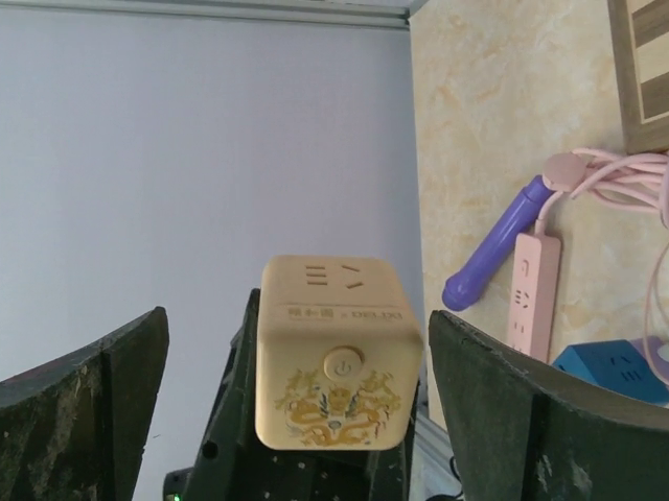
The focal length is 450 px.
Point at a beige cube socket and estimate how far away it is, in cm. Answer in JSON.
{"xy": [339, 333], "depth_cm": 14.6}
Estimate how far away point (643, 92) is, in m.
0.37
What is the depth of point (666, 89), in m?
0.35
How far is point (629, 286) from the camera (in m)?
0.42
